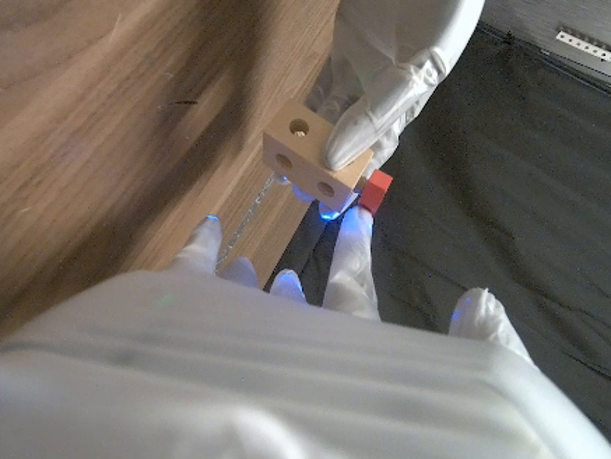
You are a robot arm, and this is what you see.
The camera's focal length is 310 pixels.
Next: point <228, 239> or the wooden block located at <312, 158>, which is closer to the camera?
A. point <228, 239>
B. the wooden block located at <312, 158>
B
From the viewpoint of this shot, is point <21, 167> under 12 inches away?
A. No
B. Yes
B
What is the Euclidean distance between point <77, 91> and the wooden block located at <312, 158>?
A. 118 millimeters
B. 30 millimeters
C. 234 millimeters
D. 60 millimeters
A
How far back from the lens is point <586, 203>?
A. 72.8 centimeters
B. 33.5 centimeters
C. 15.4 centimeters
A
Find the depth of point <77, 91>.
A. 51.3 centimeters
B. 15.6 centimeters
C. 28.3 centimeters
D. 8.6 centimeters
B
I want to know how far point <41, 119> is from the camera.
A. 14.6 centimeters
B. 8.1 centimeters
A
